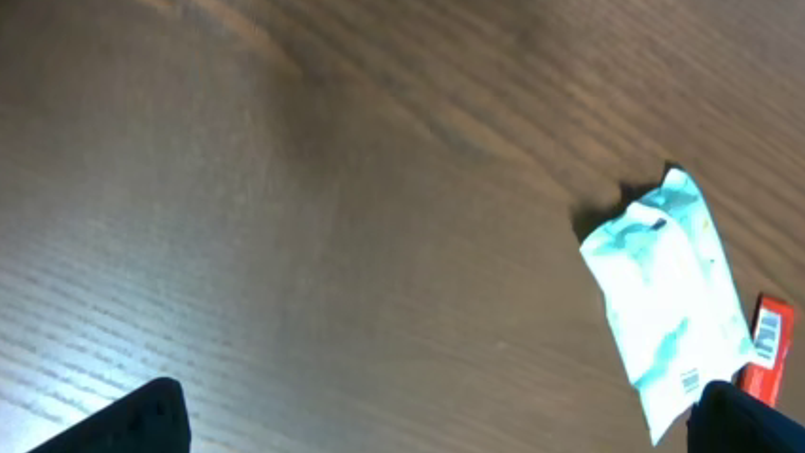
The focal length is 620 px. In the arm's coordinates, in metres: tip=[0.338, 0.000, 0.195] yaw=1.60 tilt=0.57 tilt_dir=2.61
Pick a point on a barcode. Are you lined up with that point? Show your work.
Barcode: at (768, 319)
Going straight down, the gripper lands at: (286, 274)
Error right in the image ≈ 0.290 m
Error up in the image ≈ -0.034 m
Image right, in the arm's axes = (cos(yaw), sin(yaw)) = (cos(1.60), sin(1.60)) = (-0.029, 1.000)
Image up, in the arm's axes = (-sin(yaw), cos(yaw)) = (-1.000, -0.029)
Move = error right · image right + error up · image up = 0.290 · (-0.029, 1.000) + (-0.034) · (-1.000, -0.029) = (0.026, 0.291) m
Target = tip + move = (0.338, 0.000) + (0.026, 0.291) = (0.364, 0.291) m
Length of the move = √(0.026² + 0.291²) = 0.292 m
Lined up (within 0.02 m)? 0.292 ≥ 0.02, so no
